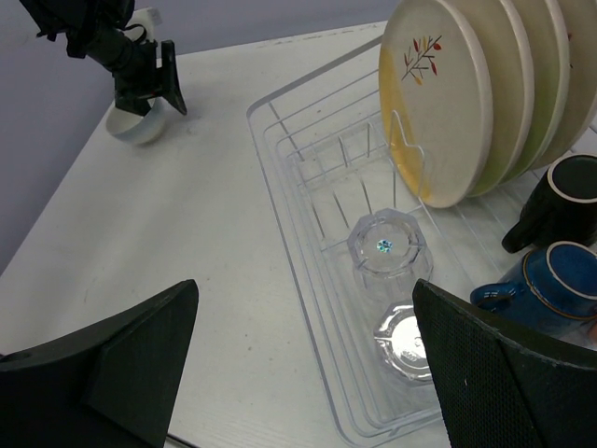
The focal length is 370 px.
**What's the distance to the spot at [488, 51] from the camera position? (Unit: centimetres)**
Around 28.8 cm.

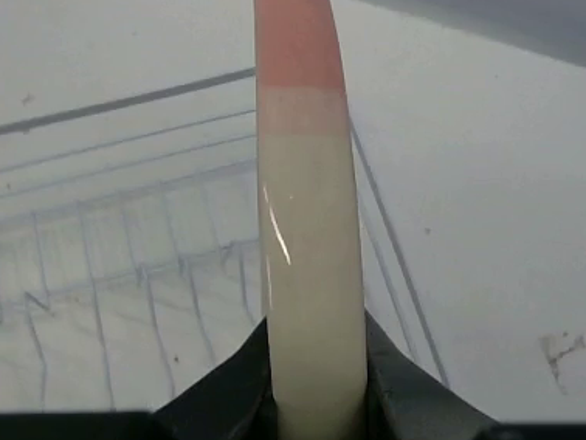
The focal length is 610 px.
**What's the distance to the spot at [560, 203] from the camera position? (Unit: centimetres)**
Around 48.1 cm.

